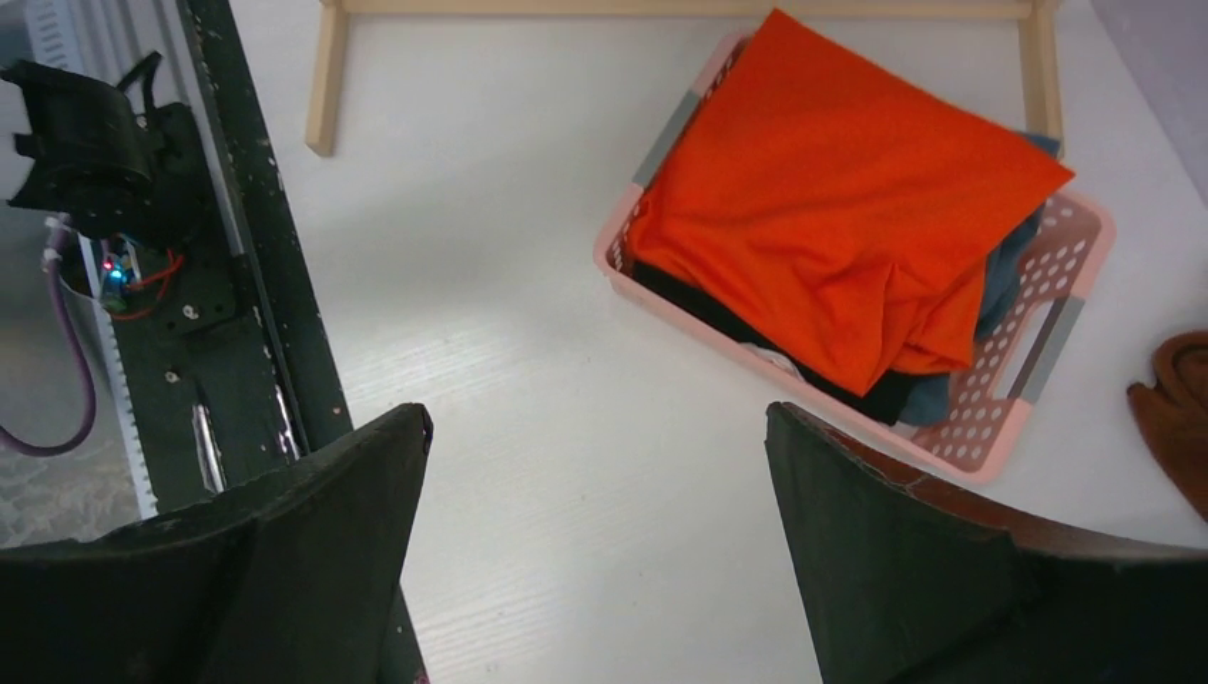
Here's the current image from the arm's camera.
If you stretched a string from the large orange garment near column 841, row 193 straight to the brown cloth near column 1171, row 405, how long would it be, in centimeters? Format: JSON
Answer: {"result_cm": 29.7}
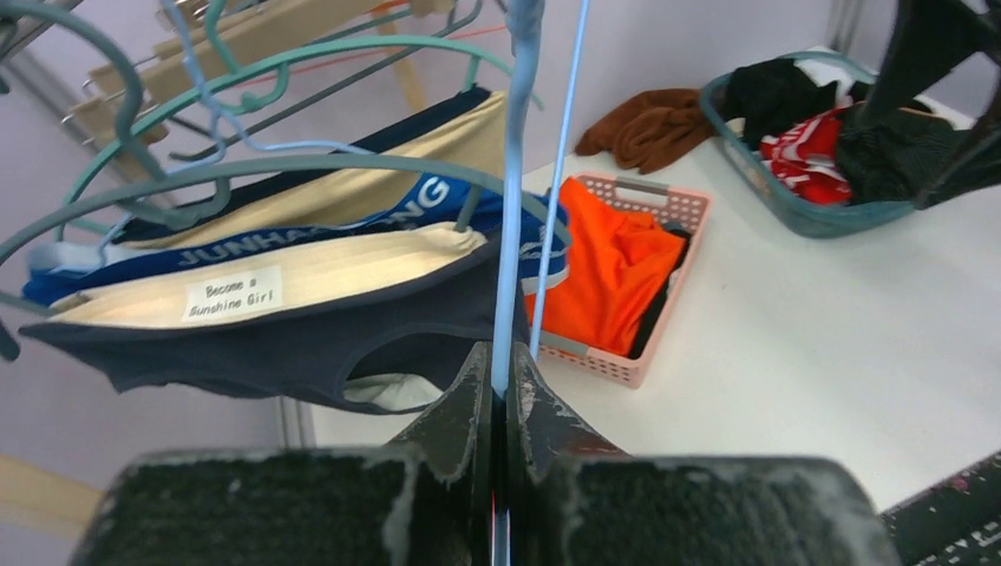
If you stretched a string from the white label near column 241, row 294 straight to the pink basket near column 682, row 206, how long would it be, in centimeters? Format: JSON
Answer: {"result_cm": 60.3}
